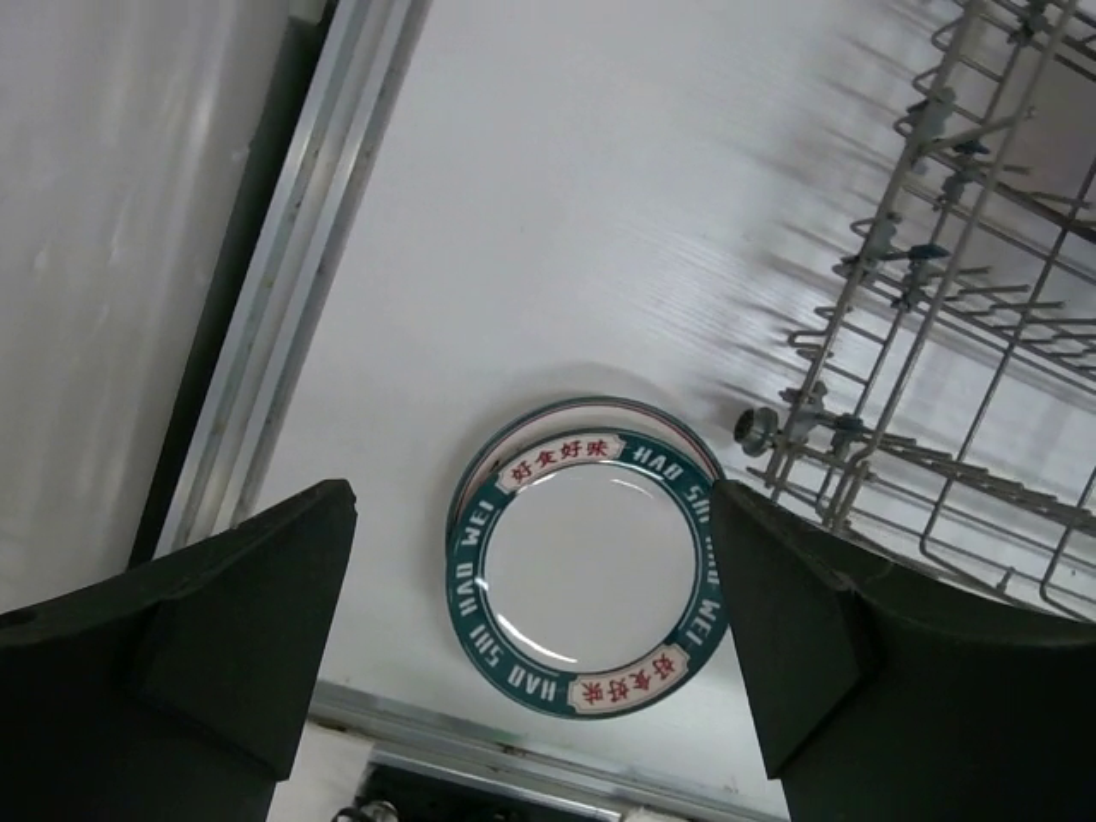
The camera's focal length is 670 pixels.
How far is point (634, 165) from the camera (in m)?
0.45
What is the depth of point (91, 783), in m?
0.07
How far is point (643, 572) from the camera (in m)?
0.49
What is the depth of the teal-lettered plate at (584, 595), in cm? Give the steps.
Actual span ≈ 19.8 cm
Edges: (566, 432), (598, 718)
Span in the image = √((598 − 566)² + (718 − 432)²) = 288 px
Distance from the camera = focal length × actual span ÷ span in the image = 670 × 19.8 ÷ 288 = 46.1 cm
